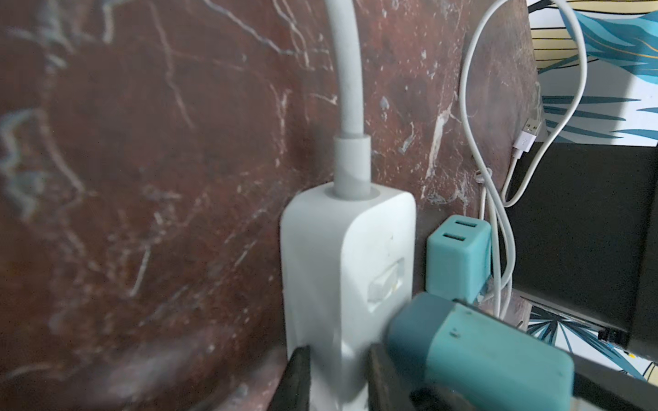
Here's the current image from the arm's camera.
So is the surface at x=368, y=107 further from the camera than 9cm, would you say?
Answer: Yes
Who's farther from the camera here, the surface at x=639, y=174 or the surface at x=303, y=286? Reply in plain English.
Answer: My answer is the surface at x=639, y=174.
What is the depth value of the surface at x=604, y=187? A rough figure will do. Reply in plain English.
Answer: It's 26cm away.
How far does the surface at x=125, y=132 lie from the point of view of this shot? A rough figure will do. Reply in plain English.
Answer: Approximately 6cm.
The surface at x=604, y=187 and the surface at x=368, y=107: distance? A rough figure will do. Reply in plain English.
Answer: Estimated: 27cm.
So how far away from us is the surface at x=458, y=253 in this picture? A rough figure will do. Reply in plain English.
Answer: About 16cm from the camera.
